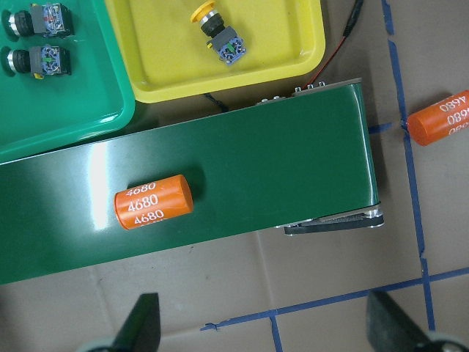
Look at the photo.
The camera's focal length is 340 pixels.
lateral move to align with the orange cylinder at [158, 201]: left: 10 centimeters
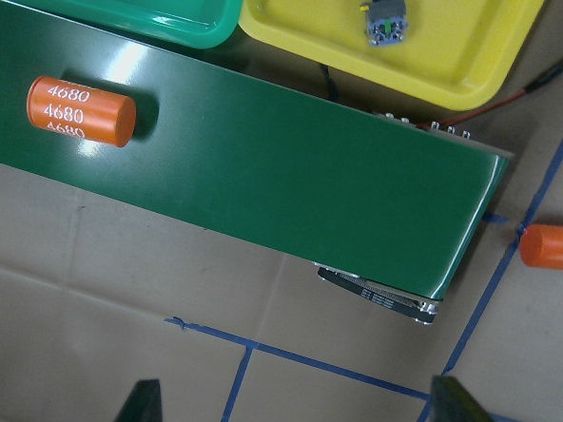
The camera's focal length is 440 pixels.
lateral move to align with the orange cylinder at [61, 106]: left: 18 centimeters
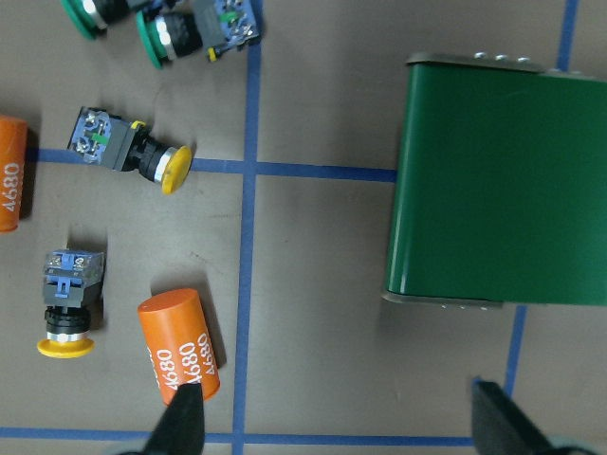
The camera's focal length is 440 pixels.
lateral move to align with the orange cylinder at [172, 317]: left: 11 centimeters
